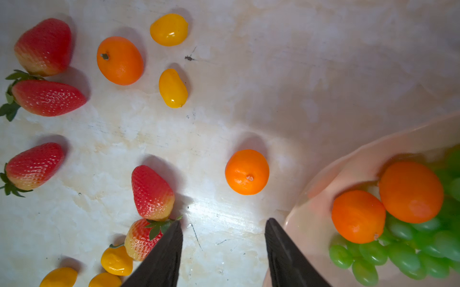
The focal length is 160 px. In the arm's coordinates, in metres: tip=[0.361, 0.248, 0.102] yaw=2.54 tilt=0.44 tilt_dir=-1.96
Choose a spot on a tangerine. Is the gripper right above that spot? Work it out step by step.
Tangerine: at (246, 168)
Where the gripper would land: (231, 191)
Error right in the image ≈ 0.015 m
Error up in the image ≈ 0.022 m
Image right, in the arm's axes = (cos(yaw), sin(yaw)) = (cos(2.54), sin(2.54)) = (-0.824, 0.566)
Image up, in the arm's axes = (-sin(yaw), cos(yaw)) = (-0.566, -0.824)
Move = error right × image right + error up × image up = 0.015 × (-0.824, 0.566) + 0.022 × (-0.566, -0.824) = (-0.025, -0.010) m
New position = tip + move = (0.361, 0.248) + (-0.025, -0.010) = (0.336, 0.238) m
Distance to move = √((-0.025)² + (-0.010)²) = 0.027 m
Lined up (within 0.02 m)? 0.027 ≥ 0.02, so no
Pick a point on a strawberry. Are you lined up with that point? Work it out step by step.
Strawberry: at (37, 164)
Where the gripper would land: (231, 191)
Error right in the image ≈ -0.215 m
Error up in the image ≈ 0.020 m
Image right, in the arm's axes = (cos(yaw), sin(yaw)) = (cos(2.54), sin(2.54)) = (-0.824, 0.566)
Image up, in the arm's axes = (-sin(yaw), cos(yaw)) = (-0.566, -0.824)
Move = error right × image right + error up × image up = -0.215 × (-0.824, 0.566) + 0.020 × (-0.566, -0.824) = (0.166, -0.138) m
New position = tip + move = (0.361, 0.248) + (0.166, -0.138) = (0.527, 0.110) m
Distance to move = √(0.166² + (-0.138)²) = 0.216 m
Lined up (within 0.02 m)? 0.216 ≥ 0.02, so no
